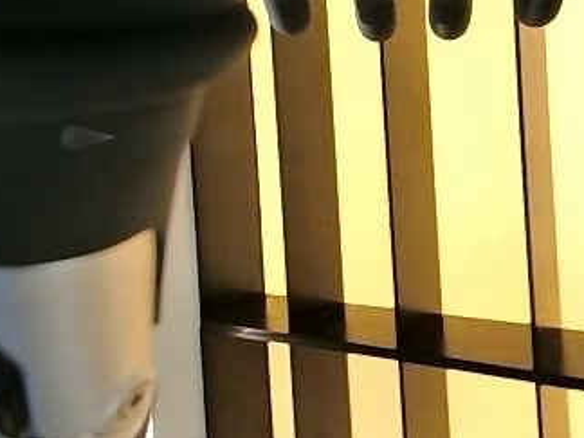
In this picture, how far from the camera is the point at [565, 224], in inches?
26.5 in or so.
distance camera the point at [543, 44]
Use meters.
Its depth is about 0.652 m.
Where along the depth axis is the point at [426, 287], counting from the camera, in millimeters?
Approximately 803 mm.
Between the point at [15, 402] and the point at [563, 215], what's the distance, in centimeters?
They're about 70.2 cm apart.
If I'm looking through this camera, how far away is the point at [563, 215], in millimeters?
Close to 672 mm.
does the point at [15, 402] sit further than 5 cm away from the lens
Yep
